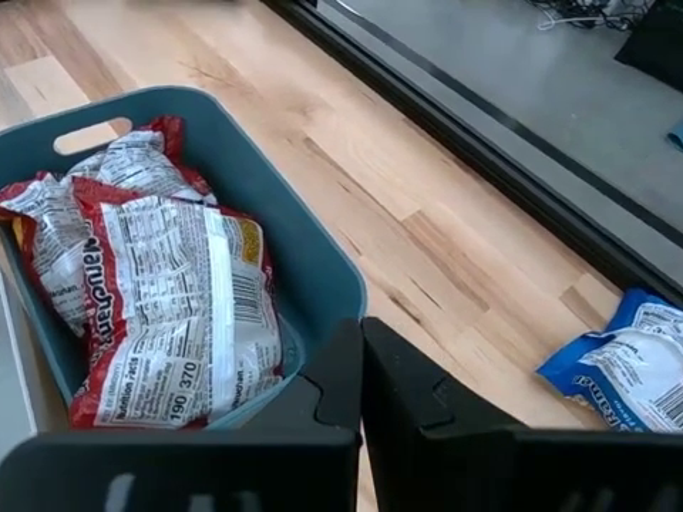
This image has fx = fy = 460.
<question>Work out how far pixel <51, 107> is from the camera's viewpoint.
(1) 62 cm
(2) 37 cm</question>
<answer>2</answer>
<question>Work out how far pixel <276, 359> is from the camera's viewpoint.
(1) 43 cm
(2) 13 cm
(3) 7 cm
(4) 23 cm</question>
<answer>4</answer>
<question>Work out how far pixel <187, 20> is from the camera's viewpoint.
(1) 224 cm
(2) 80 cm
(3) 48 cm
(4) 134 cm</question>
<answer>3</answer>
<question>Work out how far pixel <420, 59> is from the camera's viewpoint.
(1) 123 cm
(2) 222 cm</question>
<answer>2</answer>
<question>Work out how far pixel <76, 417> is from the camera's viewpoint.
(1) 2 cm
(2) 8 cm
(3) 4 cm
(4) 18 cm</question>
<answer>4</answer>
